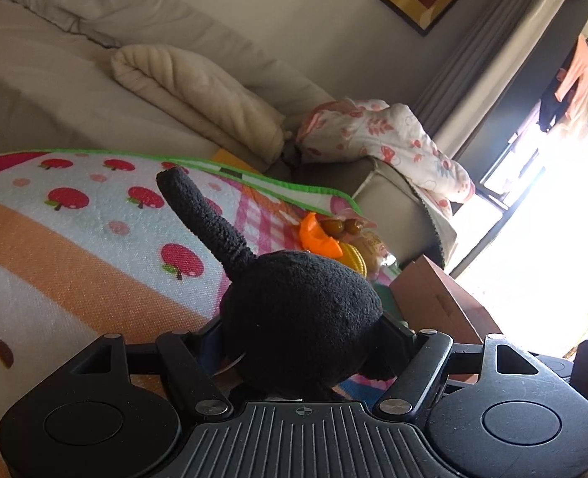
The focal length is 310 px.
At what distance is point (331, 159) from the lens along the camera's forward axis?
1.983ft

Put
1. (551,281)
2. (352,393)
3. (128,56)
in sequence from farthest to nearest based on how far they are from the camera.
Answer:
1. (551,281)
2. (128,56)
3. (352,393)

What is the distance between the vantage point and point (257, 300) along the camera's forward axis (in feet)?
0.347

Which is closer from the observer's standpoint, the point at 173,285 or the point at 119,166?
the point at 173,285

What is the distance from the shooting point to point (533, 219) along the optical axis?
2.170 metres

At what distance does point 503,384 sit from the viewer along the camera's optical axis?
0.060 meters

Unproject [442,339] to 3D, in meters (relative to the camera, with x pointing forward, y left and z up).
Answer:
(0.093, -0.050, -0.034)

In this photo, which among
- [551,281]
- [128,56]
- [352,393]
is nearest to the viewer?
[352,393]

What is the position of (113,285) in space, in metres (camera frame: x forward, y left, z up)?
(0.139, 0.092, -0.023)

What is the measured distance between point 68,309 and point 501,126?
1334 mm

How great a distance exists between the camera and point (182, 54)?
1.901 feet

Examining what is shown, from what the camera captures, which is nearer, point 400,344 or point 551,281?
point 400,344

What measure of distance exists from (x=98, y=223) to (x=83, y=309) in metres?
0.066

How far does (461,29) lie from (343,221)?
134.1 centimetres

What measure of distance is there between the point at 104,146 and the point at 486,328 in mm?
693

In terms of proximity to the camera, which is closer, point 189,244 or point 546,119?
point 189,244

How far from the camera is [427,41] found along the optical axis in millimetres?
1075

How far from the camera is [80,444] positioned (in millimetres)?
41

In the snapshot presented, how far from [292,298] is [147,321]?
82mm

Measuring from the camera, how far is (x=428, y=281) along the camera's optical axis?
14.25 inches

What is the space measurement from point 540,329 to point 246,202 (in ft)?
8.209

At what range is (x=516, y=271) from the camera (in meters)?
2.176

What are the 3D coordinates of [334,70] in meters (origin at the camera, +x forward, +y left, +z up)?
(1.147, -0.161, 0.693)
